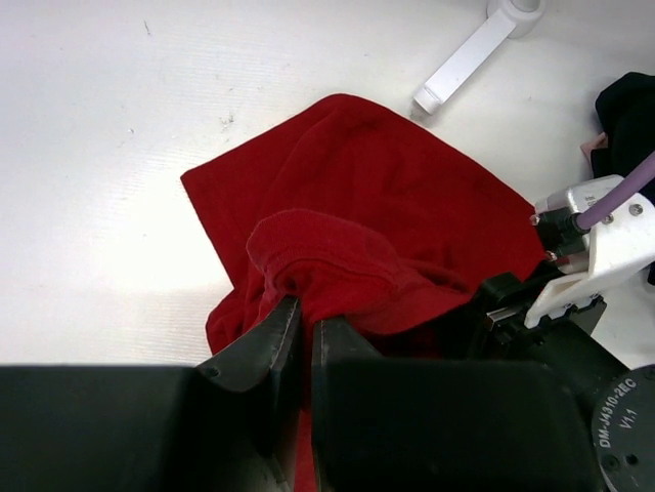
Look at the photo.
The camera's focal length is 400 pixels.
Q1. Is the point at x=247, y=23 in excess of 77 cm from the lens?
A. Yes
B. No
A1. B

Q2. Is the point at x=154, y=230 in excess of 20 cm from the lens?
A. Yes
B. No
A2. A

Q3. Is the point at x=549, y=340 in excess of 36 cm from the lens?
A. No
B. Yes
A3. A

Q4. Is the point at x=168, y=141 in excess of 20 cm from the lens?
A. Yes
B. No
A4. A

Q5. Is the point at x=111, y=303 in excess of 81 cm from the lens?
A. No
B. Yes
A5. A

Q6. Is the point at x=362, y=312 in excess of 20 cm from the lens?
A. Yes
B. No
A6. B

